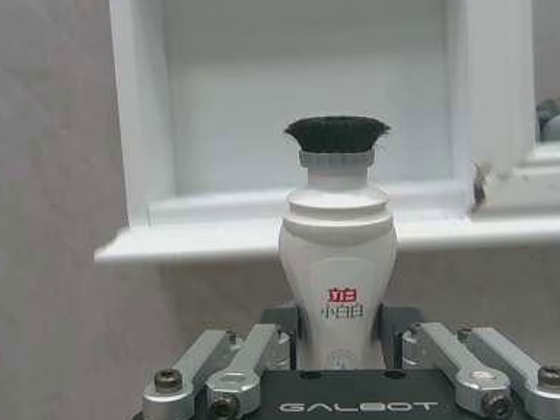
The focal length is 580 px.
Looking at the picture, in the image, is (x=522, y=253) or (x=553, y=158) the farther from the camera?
(x=522, y=253)

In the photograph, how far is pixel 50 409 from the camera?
63.3 centimetres

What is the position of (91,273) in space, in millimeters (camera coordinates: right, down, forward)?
(-194, 65, 606)

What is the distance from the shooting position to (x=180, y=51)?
0.555 m

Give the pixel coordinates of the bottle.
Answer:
(337, 247)

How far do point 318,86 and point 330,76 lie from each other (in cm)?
1.5

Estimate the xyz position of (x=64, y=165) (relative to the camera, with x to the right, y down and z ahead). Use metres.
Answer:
(-0.219, -0.046, 0.595)

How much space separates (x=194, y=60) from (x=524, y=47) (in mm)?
299

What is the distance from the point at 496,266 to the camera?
563 millimetres

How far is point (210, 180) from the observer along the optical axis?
570mm

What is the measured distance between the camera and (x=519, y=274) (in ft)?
1.845

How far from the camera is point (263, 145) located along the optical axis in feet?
1.838

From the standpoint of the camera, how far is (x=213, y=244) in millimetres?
447

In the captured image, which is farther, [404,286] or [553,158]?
[404,286]

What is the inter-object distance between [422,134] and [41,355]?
0.455 metres

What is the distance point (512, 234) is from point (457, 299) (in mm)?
151

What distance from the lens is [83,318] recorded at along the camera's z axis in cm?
61.2
